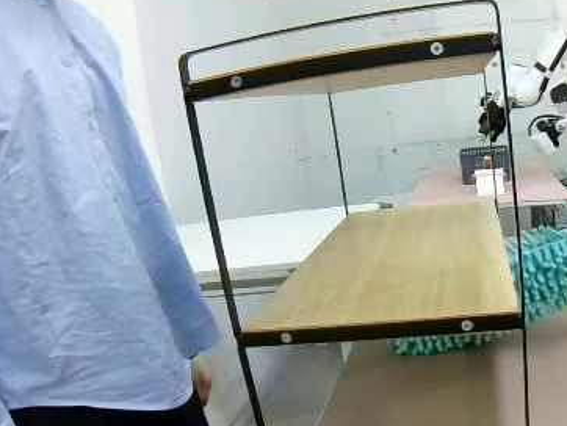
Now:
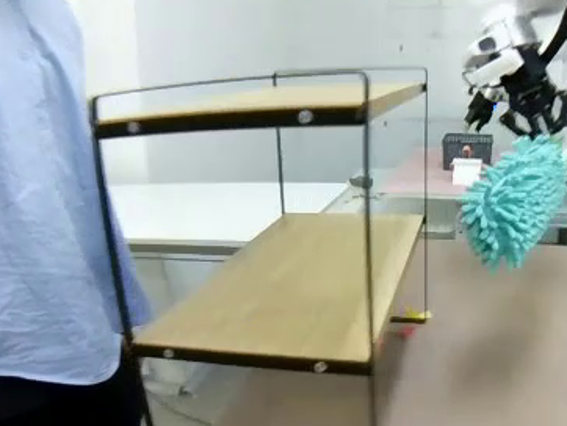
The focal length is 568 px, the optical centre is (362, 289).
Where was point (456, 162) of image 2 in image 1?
[478, 173]
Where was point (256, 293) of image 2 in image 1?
[360, 275]
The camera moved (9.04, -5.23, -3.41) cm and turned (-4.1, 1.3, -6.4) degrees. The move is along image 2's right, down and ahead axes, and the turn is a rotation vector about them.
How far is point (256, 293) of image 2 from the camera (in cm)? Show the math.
In image 1: (360, 275)
Lens distortion: small
With the camera's turn undone = (360, 275) rotated by (4.1, -1.3, 6.4) degrees = (351, 233)
Shift in x = 351 − 256 = 95 px
Pixels from centre = 351 − 362 = -11 px
Depth = (focal length × move right − pixels from centre × move ahead) / shift = (568 × 9.04 − (-11) × (-3.41)) / 95 = (5134.72 − 37.51) / 95 = 5097.21 / 95 = 53.7 cm
